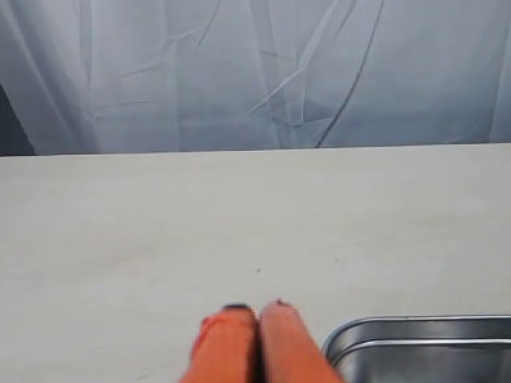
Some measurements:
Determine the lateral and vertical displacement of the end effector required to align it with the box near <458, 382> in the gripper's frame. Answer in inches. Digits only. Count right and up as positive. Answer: 4.5, -6.2
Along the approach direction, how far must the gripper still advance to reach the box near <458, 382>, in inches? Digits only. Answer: 7.6
